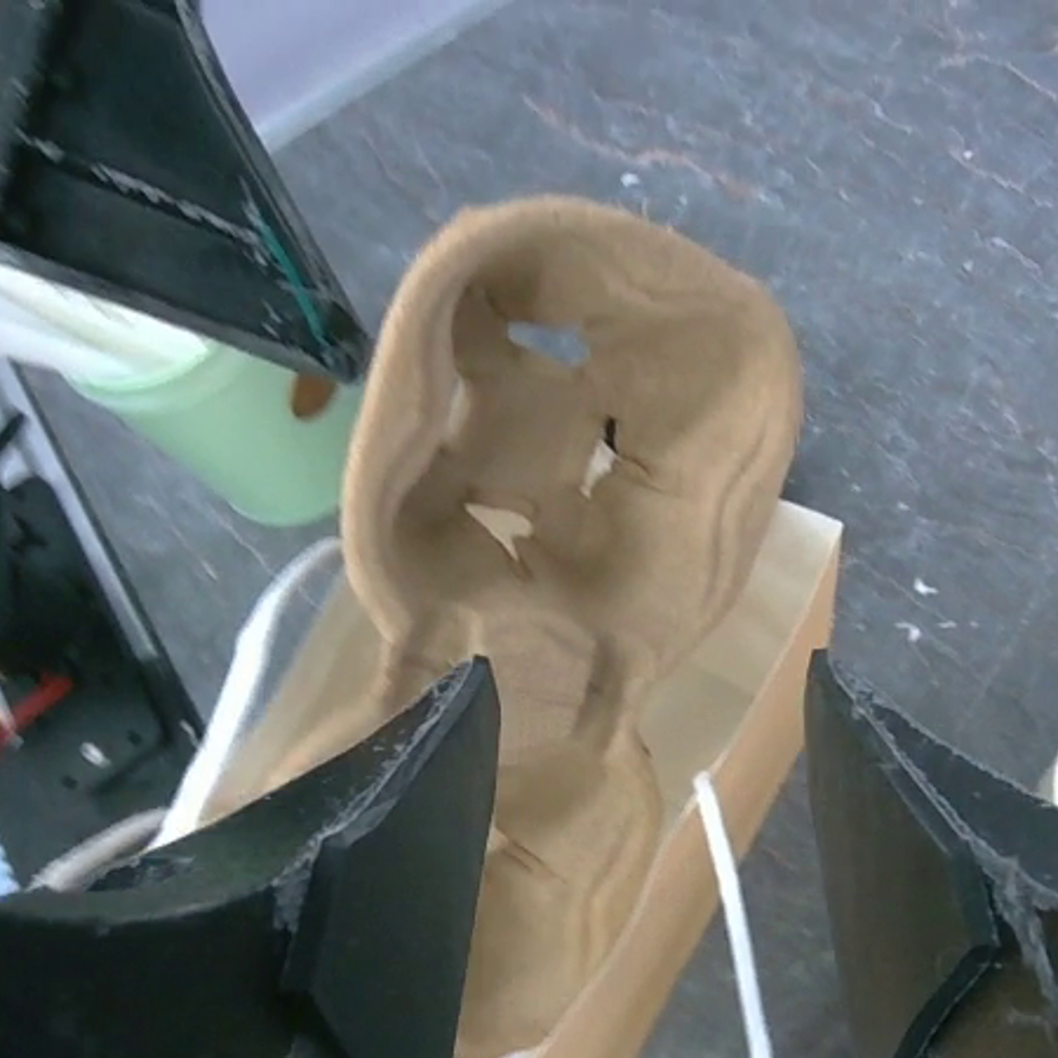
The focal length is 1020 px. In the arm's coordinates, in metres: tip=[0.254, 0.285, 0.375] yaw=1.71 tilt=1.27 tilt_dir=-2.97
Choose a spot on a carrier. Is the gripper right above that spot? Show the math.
Carrier: pixel (574, 450)
Going straight down, the gripper lands at: (748, 880)
Error right in the picture ~ -0.025 m
Error up in the picture ~ 0.073 m
Picture right, in the arm's axes = (cos(yaw), sin(yaw)) = (cos(1.71), sin(1.71)) = (-0.139, 0.990)
Picture up, in the arm's axes = (-sin(yaw), cos(yaw)) = (-0.990, -0.139)
Move = error right * picture right + error up * picture up = -0.025 * (-0.139, 0.990) + 0.073 * (-0.990, -0.139) = (-0.069, -0.035) m
Goal = tip + move = (0.254, 0.285) + (-0.069, -0.035) = (0.185, 0.250) m
Distance to move = sqrt((-0.069)**2 + (-0.035)**2) = 0.077 m
Lined up (within 0.02 m)? 0.077 >= 0.02, so no
